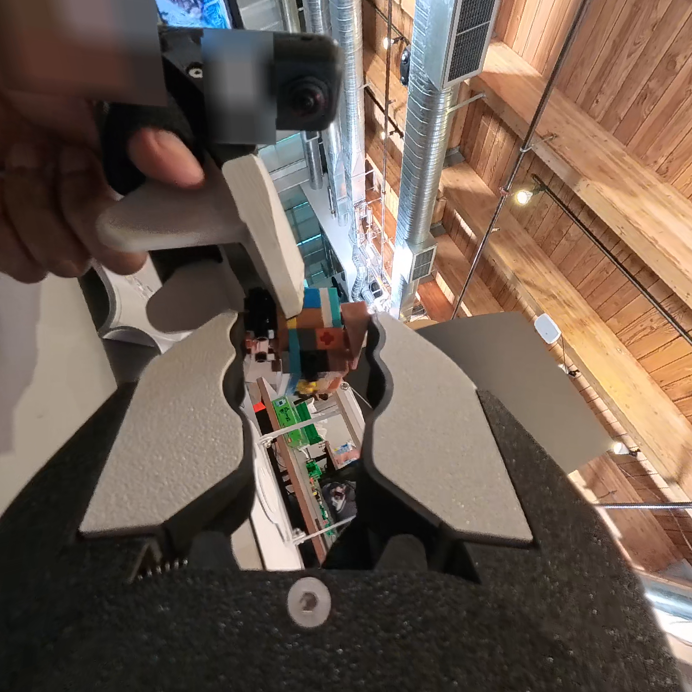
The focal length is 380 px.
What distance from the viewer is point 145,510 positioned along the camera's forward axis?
0.062 m

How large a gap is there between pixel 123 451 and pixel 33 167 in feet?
0.442

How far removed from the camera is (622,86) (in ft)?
8.351

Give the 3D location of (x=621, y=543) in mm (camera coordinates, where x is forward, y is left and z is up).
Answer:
(4079, -2672, -1930)

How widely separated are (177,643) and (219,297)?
14.4 centimetres

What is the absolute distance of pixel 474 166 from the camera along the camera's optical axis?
4253 millimetres

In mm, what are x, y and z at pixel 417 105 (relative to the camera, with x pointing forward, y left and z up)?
(3116, -558, 1965)

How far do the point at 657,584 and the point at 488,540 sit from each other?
4205 mm

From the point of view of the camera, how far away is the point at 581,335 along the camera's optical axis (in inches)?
138.14

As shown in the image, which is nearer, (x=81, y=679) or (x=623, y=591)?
(x=81, y=679)

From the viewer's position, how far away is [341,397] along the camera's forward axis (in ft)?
1.847

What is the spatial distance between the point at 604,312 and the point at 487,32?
2.394 m

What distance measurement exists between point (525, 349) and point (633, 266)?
3.007 meters

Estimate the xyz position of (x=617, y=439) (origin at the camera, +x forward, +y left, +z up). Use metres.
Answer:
(3.949, -2.561, -0.880)

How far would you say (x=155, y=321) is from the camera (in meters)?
0.165

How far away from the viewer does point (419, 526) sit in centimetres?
6.8

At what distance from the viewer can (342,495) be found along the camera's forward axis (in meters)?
2.087

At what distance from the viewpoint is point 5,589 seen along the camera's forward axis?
0.050 m
